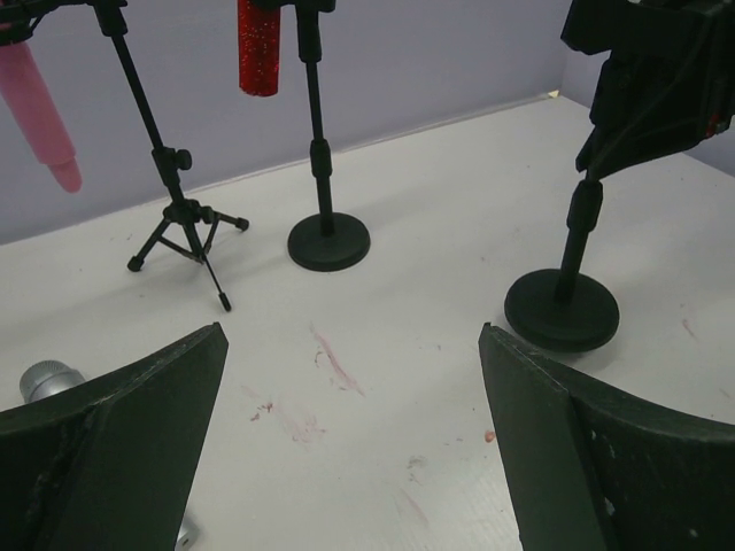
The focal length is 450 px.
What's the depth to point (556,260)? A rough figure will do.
0.58 m
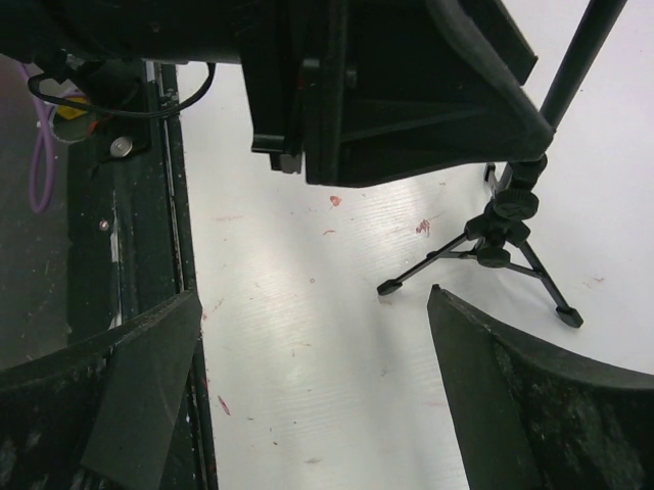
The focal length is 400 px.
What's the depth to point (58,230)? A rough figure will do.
0.46 m
